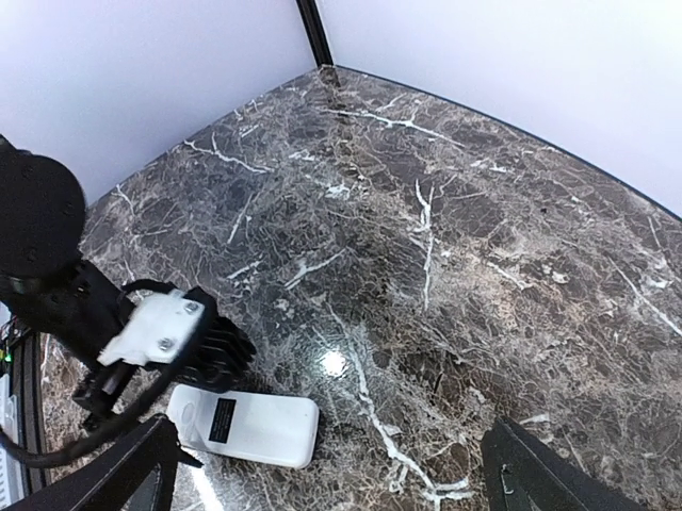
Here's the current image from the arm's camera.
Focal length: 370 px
Can you measure the surface at x=373, y=311 to the surface at x=394, y=359? [cm]
=> Somewhere around 5.0 cm.
Give me the depth of the surface at x=50, y=151. [cm]
=> It's about 54.0 cm away.
The surface at x=501, y=145 from the surface at x=50, y=151, distance? [cm]
=> The distance is about 76.7 cm.
Find the distance between the surface at x=413, y=114 and the surface at x=617, y=278. [cm]
=> I get 35.9 cm.
Say the depth of the surface at x=611, y=297. [cm]
=> I'd estimate 25.2 cm.
What's the range from the camera to the surface at x=394, y=359? [cm]
=> Its depth is about 27.8 cm.
How far does the camera sit from the surface at x=501, y=145? [cm]
=> I'd estimate 41.1 cm.
